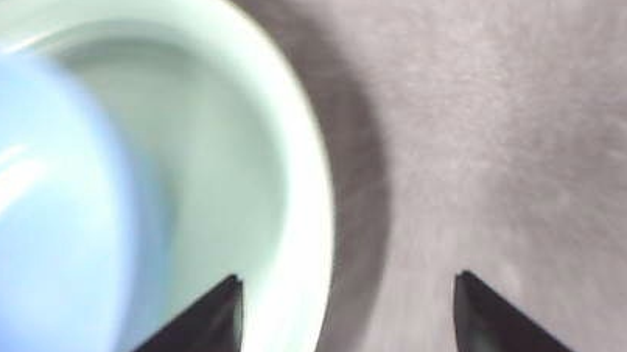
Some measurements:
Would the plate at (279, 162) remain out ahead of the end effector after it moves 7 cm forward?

Yep

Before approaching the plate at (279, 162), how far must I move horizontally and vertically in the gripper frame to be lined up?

You'd move 0.023 m left and 0.023 m down.

